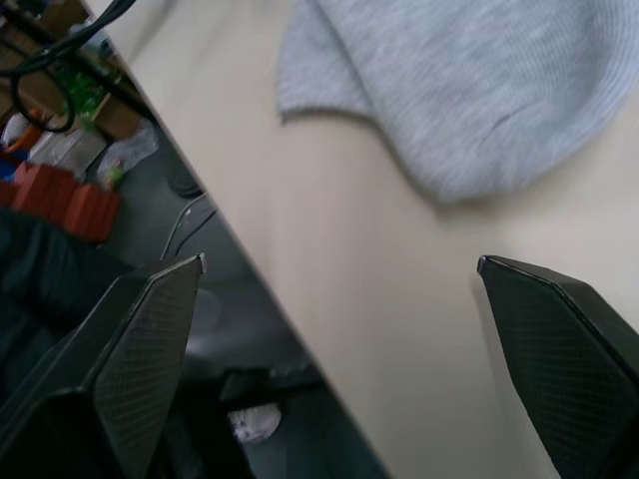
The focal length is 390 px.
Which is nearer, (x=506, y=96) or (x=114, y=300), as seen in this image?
(x=114, y=300)

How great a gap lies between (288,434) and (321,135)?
2.714ft

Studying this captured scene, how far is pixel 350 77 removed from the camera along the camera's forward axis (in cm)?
16.3

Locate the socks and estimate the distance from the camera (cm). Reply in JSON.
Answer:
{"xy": [478, 90], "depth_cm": 12.4}

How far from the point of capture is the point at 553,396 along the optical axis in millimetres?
71

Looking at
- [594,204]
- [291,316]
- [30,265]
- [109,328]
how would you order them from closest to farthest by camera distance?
1. [109,328]
2. [594,204]
3. [291,316]
4. [30,265]

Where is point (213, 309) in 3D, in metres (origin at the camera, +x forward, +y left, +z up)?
(0.360, 0.097, -0.066)

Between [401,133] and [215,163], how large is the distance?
0.104 metres

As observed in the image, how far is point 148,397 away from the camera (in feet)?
0.224

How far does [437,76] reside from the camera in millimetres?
135

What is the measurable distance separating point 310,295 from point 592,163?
0.303ft

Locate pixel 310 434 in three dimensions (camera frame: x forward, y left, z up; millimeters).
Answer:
(808, 19, -409)

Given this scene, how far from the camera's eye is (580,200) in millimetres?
102

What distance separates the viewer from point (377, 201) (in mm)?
138

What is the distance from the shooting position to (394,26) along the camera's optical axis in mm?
154

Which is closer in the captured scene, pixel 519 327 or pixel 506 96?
pixel 519 327

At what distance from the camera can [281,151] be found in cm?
17.6

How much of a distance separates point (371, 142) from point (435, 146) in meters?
0.028
